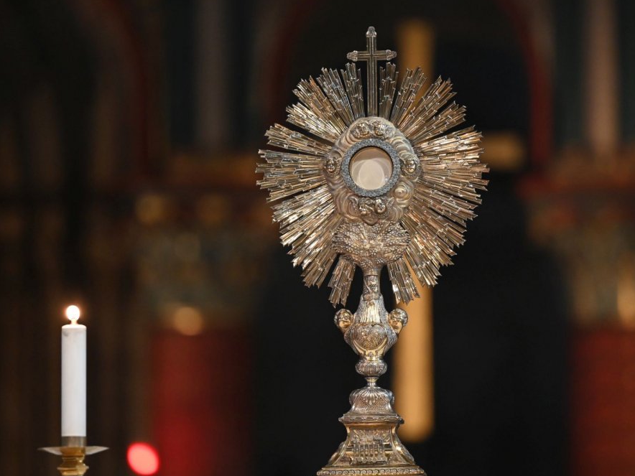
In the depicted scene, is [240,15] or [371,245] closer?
[371,245]

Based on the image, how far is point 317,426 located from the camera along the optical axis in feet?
57.7

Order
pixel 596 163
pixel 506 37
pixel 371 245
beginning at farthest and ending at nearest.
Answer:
pixel 506 37 → pixel 596 163 → pixel 371 245

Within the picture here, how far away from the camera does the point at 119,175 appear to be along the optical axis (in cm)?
1527

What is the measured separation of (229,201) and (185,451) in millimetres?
1085

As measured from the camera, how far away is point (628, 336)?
1430 cm

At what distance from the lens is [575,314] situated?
14.5 meters

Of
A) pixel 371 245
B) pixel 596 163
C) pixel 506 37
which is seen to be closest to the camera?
pixel 371 245

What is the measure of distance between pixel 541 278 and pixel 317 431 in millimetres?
1504

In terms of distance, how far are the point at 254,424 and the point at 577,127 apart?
80.3 inches

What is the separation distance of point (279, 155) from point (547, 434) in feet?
34.7

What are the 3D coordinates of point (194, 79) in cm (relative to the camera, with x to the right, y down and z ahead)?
(-54, -69, 1480)

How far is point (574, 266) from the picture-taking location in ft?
47.5

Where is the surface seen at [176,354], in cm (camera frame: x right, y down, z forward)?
(-60, 50, 1443)

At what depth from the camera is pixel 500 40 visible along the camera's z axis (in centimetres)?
1762

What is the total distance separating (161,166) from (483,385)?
360 cm

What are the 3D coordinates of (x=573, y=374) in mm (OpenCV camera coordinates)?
(1099, 586, 14489)

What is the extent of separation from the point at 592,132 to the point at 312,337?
394 centimetres

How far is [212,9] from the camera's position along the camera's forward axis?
1498 cm

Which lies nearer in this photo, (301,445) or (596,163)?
(596,163)

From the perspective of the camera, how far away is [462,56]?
1815cm

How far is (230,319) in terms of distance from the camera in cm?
1458

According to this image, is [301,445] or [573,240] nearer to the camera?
[573,240]
